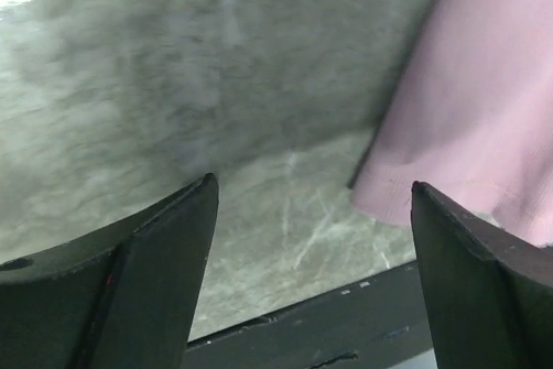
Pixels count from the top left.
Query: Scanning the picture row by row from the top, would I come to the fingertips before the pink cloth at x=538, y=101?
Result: no
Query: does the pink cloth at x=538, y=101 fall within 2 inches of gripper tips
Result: no
